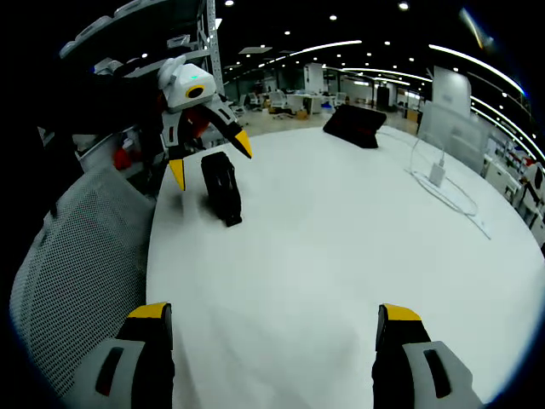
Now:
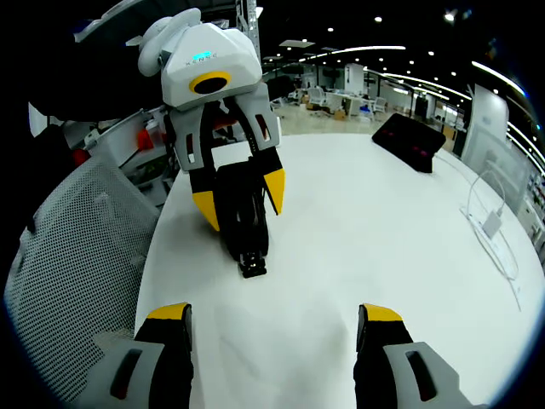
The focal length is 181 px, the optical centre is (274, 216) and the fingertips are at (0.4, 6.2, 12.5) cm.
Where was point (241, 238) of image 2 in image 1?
[222, 200]
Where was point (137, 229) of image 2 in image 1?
[137, 231]
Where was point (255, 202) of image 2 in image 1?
[229, 174]
